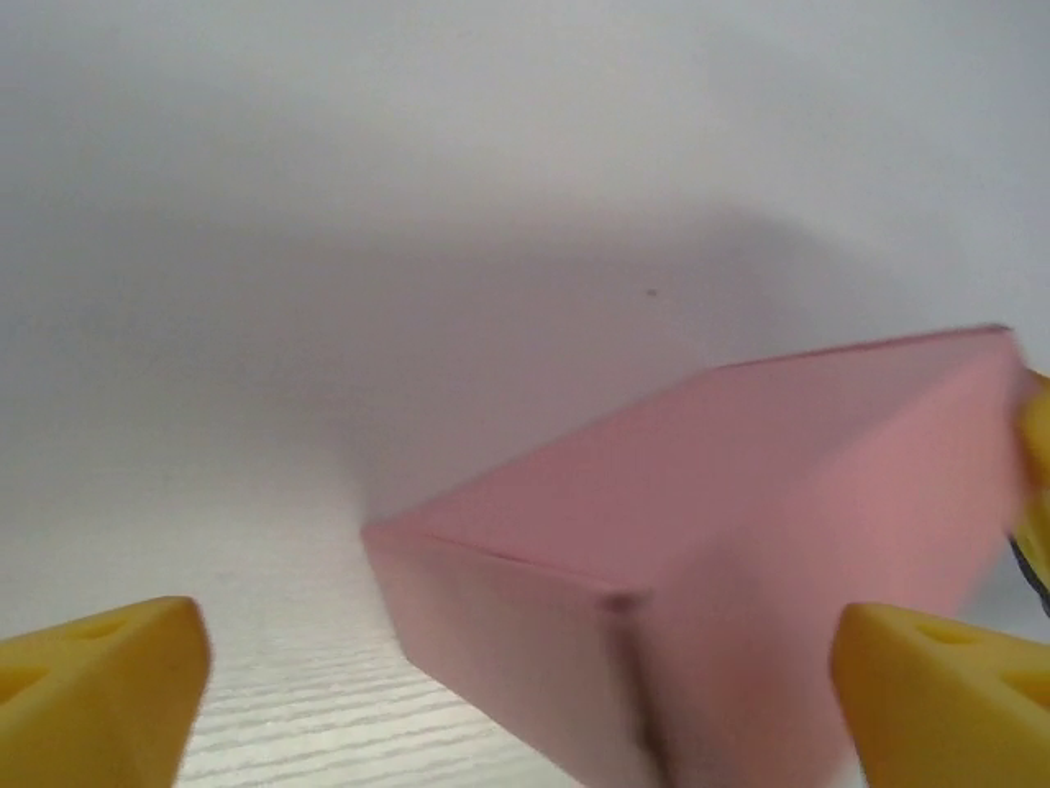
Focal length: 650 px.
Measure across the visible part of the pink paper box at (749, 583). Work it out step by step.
Actual size ≈ 14.5 cm
Edges: (479, 708), (1019, 460)
Apparent size = √((1019 - 479)² + (708 - 460)²) = 594 px
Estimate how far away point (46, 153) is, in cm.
13.5
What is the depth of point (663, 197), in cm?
24.0
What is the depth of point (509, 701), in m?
0.126
